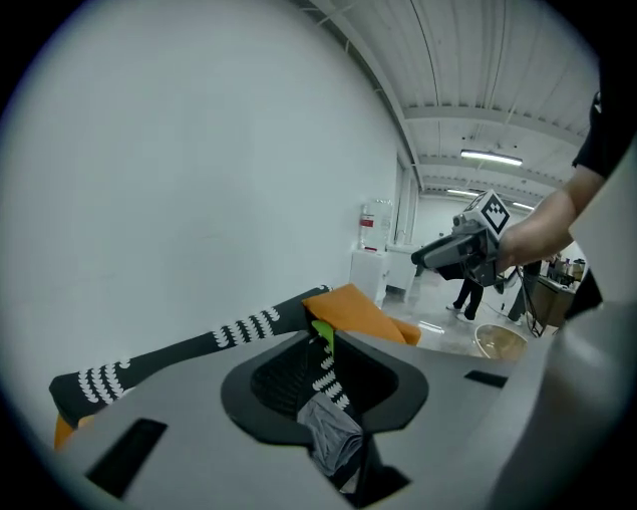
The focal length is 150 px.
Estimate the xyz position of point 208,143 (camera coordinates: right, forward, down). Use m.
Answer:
(-0.411, 0.412, -0.417)

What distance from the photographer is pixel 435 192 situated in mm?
4772

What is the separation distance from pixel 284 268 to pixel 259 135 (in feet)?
2.195

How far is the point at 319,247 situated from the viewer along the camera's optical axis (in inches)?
39.68

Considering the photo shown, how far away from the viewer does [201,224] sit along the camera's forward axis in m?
0.468

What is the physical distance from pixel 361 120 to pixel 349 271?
1.506 m

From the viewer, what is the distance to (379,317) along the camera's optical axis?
0.796 metres

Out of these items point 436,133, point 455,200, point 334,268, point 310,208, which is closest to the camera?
point 310,208

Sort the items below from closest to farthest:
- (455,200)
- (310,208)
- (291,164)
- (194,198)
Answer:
(194,198) < (291,164) < (310,208) < (455,200)

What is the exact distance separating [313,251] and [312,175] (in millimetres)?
471

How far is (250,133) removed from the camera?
51.8cm

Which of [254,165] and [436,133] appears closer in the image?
[254,165]

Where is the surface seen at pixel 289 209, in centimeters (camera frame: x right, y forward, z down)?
(-15.2, 76.4, -23.9)

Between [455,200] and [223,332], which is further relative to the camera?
[455,200]

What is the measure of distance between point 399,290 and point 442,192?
518.6cm

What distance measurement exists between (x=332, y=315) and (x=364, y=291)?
0.736m

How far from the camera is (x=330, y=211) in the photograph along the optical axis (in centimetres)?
103.2

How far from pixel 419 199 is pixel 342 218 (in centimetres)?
565.7

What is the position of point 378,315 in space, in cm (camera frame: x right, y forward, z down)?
(34.8, 80.9, 35.2)

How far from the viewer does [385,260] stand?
4.144 ft

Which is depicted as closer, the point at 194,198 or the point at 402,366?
the point at 402,366

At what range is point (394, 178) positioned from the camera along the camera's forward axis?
2.216m

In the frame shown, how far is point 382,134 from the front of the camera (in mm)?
1622
